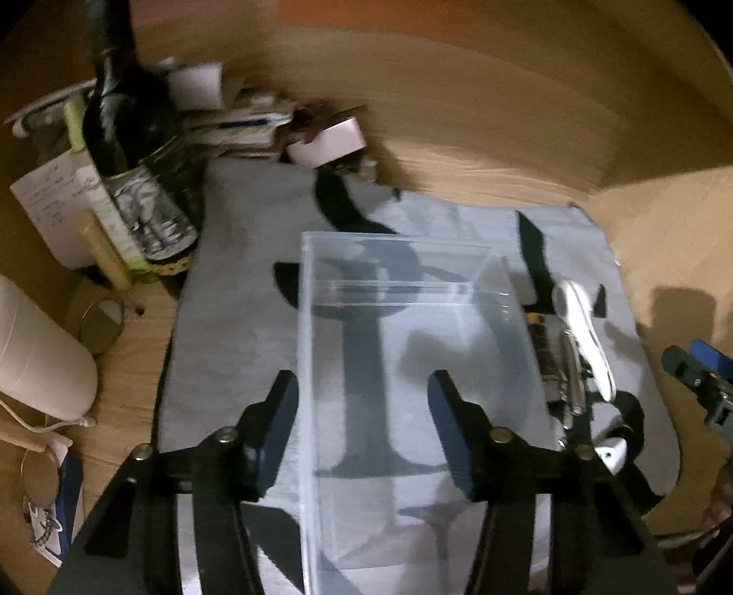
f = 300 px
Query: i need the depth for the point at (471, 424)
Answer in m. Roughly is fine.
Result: Looks like 0.08 m.
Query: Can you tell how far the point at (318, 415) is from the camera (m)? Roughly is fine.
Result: Approximately 0.22 m.
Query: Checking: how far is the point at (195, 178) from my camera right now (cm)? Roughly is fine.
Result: That's 19 cm.
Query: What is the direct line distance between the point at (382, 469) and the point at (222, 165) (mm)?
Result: Close to 271 mm.
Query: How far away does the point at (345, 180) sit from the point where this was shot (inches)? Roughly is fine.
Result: Close to 11 in.
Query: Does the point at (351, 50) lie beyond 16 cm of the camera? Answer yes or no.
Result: yes
